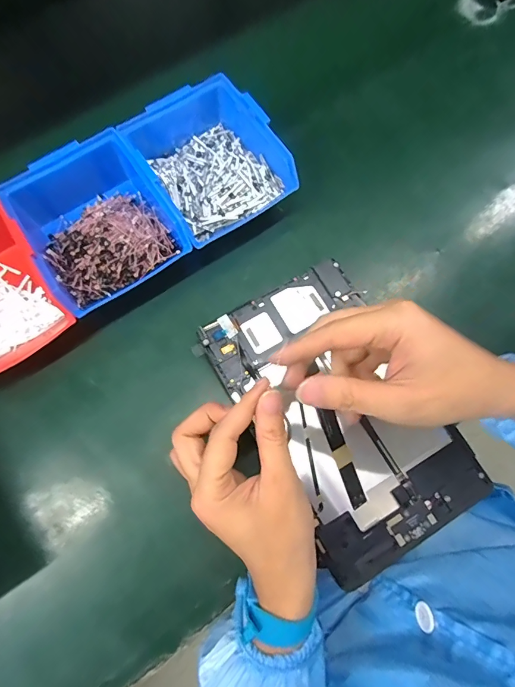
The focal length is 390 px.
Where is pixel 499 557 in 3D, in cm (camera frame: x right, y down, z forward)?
(19.6, 17.3, 31.8)

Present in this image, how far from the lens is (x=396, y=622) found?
1.060 feet

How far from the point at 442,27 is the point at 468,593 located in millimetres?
597

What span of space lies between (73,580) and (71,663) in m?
0.057

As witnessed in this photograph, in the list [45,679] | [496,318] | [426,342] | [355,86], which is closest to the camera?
[426,342]

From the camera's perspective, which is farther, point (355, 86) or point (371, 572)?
point (355, 86)

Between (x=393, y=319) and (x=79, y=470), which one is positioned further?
(x=79, y=470)

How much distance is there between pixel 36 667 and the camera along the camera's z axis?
0.305 meters

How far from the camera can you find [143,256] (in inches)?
14.11

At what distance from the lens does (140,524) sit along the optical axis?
33.9 centimetres

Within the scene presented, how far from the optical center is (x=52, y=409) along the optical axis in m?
0.363

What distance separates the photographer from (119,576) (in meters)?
0.326

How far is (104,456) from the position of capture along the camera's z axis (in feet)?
1.153

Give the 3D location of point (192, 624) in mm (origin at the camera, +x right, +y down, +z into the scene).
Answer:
(-53, 229, 320)

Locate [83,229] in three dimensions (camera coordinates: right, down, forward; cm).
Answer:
(-15.9, -10.4, 35.9)

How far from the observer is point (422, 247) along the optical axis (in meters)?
0.414

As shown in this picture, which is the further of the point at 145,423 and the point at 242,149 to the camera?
the point at 242,149

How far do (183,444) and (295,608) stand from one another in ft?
0.416

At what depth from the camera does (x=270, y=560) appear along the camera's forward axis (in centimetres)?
24.9

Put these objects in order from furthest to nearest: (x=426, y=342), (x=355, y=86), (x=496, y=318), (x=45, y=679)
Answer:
(x=355, y=86)
(x=496, y=318)
(x=45, y=679)
(x=426, y=342)

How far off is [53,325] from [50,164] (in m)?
0.147

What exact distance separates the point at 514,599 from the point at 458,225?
0.340 m

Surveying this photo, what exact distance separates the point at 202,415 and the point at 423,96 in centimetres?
45.4
